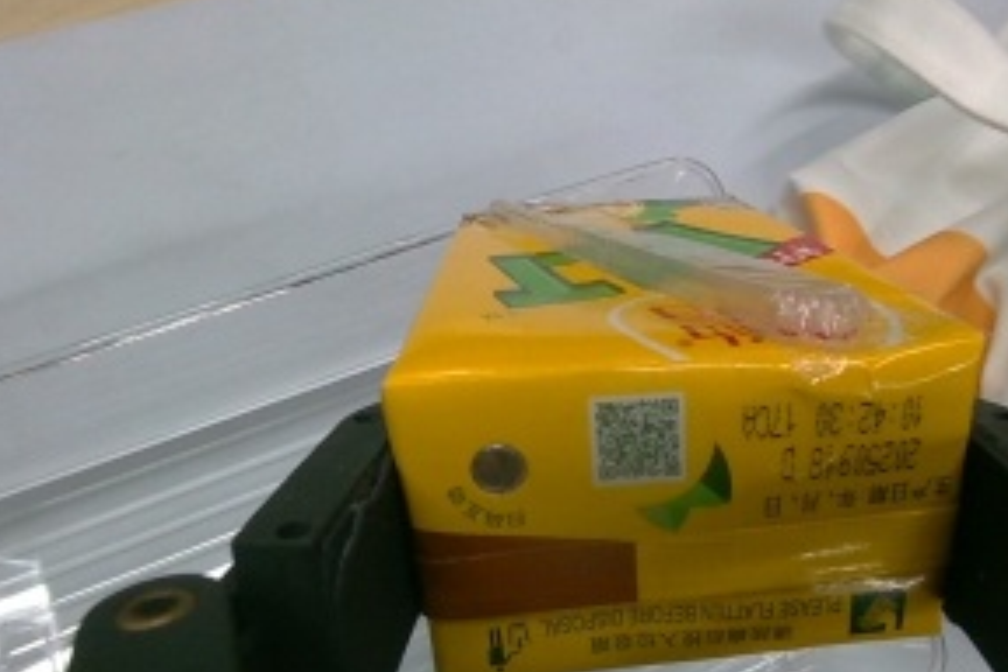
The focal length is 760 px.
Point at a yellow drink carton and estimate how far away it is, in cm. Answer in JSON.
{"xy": [677, 449], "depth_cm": 8.1}
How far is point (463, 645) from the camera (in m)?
0.088
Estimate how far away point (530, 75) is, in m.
0.306
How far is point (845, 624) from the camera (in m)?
0.090
